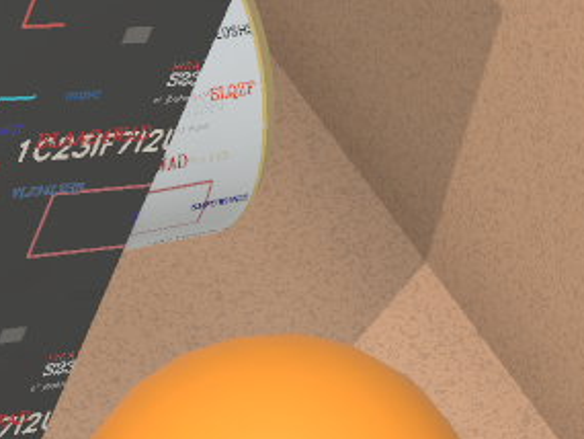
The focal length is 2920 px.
camera distance: the spot at pixel (1,243) less than the spot at pixel (273,224)? True or false? Answer: true
distance camera the spot at pixel (279,167)
Tell me briefly. Answer: The range from the camera to the spot at pixel (279,167) is 26.7in.
please estimate depth for the spot at pixel (222,5)
Tell me briefly. Answer: The depth of the spot at pixel (222,5) is 16.4in.
At what distance from the camera does the spot at pixel (353,165) appear? Tell me briefly. Answer: Relative to the camera, the spot at pixel (353,165) sits at a depth of 26.8in.
Estimate how far from the lens the spot at pixel (472,421) is. Tell me briefly. Answer: In this image, the depth of the spot at pixel (472,421) is roughly 24.6in.
